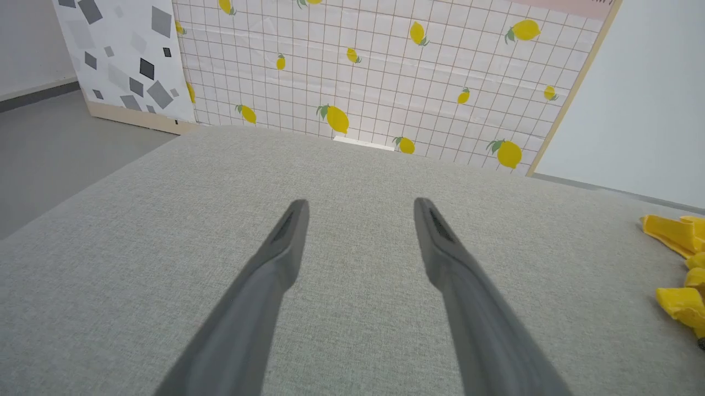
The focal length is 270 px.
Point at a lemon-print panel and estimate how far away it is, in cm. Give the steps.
Pixel: (385, 72)
Endpoints: (192, 86), (577, 86)
Apparent size = 577 - 192 = 385 px
Physical size: about 123.8 cm
Depth = focal length * physical size / apparent size = 270 * 123.8 / 385 = 86.8 cm
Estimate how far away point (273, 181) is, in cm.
31.1
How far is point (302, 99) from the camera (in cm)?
91.8
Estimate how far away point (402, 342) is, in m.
0.176
